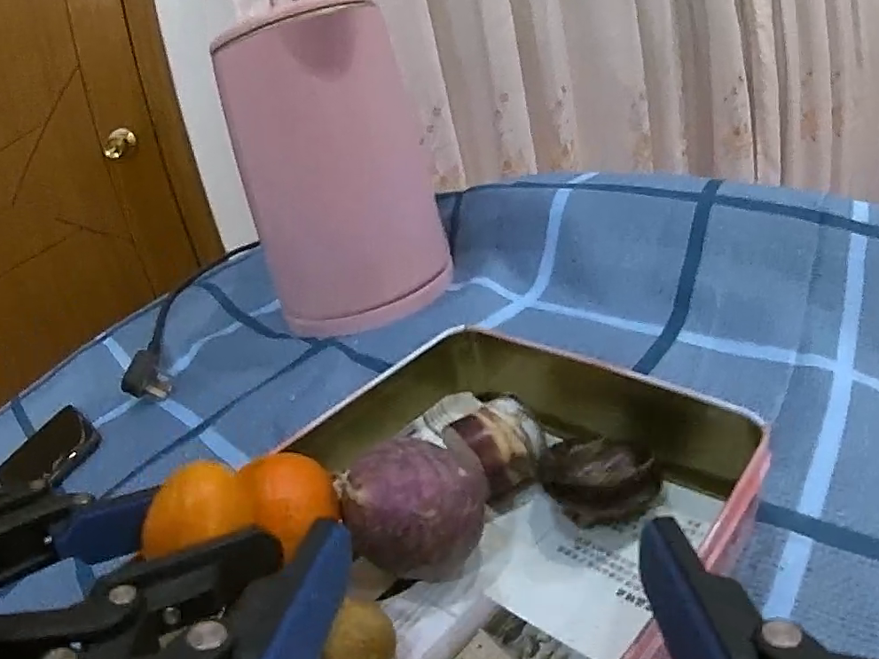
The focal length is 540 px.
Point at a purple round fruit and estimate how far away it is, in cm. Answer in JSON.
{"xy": [414, 510], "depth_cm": 16.6}
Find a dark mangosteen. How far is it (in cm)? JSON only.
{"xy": [600, 479], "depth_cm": 18.2}
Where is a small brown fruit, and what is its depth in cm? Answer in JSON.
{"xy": [357, 639], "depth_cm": 14.6}
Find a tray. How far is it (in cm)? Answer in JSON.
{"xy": [751, 483], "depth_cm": 14.9}
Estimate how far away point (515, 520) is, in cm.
20.9
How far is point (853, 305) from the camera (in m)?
0.256
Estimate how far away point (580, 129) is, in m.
1.102
